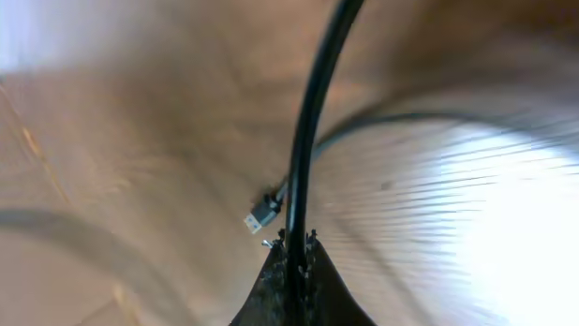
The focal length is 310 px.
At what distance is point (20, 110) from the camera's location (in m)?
0.648

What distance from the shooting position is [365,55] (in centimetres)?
12.2

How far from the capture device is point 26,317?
0.655 meters

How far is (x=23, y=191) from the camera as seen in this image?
2.235ft

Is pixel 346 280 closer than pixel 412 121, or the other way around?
pixel 412 121

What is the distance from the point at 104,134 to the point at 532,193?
401mm

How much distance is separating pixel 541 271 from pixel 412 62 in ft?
0.300

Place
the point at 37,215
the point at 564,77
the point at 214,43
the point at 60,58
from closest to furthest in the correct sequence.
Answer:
the point at 564,77, the point at 214,43, the point at 60,58, the point at 37,215

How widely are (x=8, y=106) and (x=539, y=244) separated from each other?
3.117 ft

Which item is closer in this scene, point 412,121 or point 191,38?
point 412,121

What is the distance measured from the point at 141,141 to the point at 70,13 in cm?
13.7

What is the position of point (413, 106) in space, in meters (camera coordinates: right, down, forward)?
(0.048, -0.022, 0.118)

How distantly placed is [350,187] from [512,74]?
82 millimetres

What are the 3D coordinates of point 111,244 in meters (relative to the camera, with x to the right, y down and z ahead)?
(-0.350, 0.161, 0.594)

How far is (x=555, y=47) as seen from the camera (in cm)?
8.6

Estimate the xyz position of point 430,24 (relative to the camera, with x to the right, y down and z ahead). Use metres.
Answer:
(0.048, -0.047, 0.103)

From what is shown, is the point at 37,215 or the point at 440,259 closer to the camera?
the point at 440,259

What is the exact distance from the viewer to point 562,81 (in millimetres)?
88

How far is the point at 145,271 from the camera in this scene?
0.505 meters

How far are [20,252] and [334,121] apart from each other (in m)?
0.830

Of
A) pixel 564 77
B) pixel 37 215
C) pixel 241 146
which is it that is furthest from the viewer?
pixel 37 215

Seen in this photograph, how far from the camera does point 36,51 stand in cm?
40.5

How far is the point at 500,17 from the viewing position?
0.091 meters
